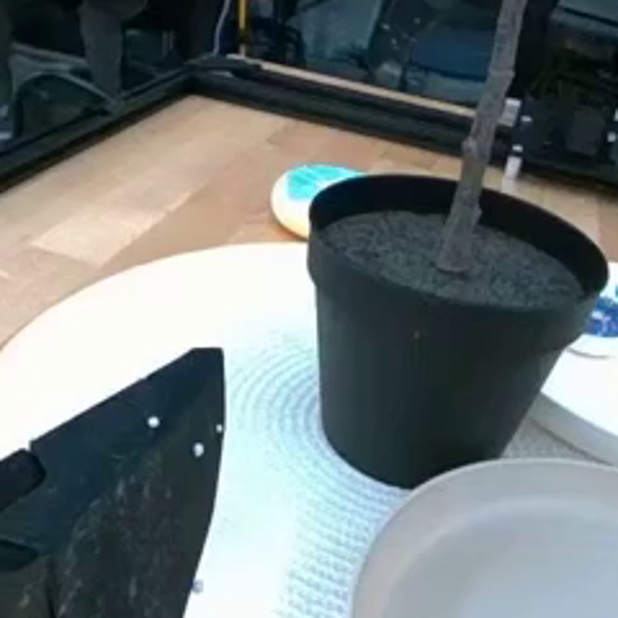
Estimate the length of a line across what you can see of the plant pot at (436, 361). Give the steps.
Physical span ≈ 10.0 cm
Edges: (318, 330), (580, 330)
Span in the image = 580 - 318 = 262 px
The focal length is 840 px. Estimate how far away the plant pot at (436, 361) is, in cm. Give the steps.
Depth = focal length × physical span / span in the image = 840 × 10.0 / 262 = 32.1 cm
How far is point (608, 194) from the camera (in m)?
0.732
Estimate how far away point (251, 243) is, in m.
0.530
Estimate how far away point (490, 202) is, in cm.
38.8
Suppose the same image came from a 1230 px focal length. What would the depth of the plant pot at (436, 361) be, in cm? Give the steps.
Depth = focal length × physical span / span in the image = 1230 × 10.0 / 262 = 46.9 cm
